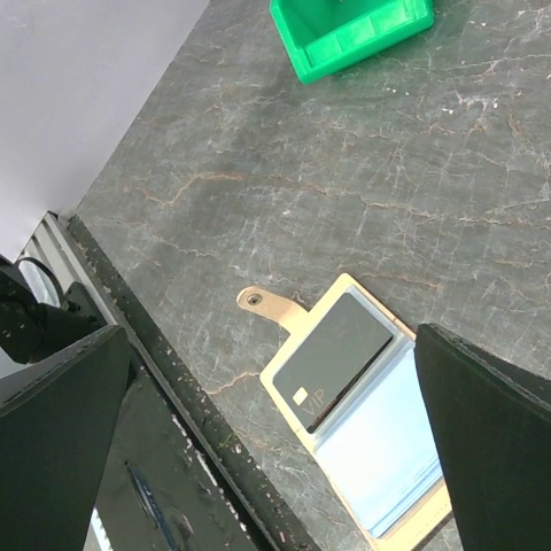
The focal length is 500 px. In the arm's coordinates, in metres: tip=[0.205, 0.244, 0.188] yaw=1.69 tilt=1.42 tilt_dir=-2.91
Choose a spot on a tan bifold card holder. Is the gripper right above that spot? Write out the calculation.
Tan bifold card holder: pixel (333, 367)
Going straight down, the gripper lands at: (468, 430)
Error right in the image ≈ -0.078 m
Error up in the image ≈ 0.049 m
Image right, in the arm's axes = (cos(yaw), sin(yaw)) = (cos(1.69), sin(1.69)) = (-0.119, 0.993)
Image up, in the arm's axes = (-sin(yaw), cos(yaw)) = (-0.993, -0.119)
Move = error right · image right + error up · image up = -0.078 · (-0.119, 0.993) + 0.049 · (-0.993, -0.119) = (-0.039, -0.083) m
Target = tip + move = (0.205, 0.244) + (-0.039, -0.083) = (0.166, 0.161) m
Distance to move = √((-0.039)² + (-0.083)²) = 0.092 m
Lined up (within 0.02 m)? 0.092 ≥ 0.02, so no
